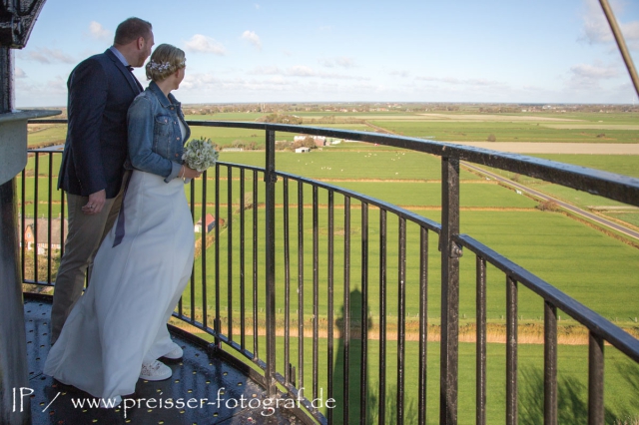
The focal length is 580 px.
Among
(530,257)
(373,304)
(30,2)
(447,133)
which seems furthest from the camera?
(447,133)

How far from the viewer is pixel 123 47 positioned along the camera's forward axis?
8.45 ft

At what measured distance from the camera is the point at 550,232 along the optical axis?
49406 mm

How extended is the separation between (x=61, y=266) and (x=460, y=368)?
22.1 meters

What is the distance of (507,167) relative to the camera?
3.30 ft

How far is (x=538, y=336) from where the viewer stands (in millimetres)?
26344

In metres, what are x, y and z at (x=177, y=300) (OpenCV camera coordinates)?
(-0.61, 0.38, 2.51)

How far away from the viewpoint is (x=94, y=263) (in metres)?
2.33

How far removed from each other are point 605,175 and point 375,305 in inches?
1296

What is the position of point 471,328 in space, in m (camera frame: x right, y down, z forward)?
(6.99, 5.34, 26.72)

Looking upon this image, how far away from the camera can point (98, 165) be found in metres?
2.42

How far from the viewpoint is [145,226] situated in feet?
7.48

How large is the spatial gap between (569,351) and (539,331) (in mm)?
4588

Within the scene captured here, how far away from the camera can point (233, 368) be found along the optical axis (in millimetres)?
2660

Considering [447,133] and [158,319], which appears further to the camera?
[447,133]

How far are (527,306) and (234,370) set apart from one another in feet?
101

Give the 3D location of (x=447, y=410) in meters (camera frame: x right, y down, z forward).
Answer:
(0.29, 0.45, 1.32)

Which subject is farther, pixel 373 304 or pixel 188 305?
pixel 373 304

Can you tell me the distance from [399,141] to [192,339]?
1.89m

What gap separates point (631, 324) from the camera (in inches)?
1123

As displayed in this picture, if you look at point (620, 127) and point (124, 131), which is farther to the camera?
point (620, 127)

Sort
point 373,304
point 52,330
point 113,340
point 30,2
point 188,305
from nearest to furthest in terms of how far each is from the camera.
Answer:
point 30,2 < point 113,340 < point 52,330 < point 188,305 < point 373,304

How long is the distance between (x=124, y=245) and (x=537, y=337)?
2636 cm
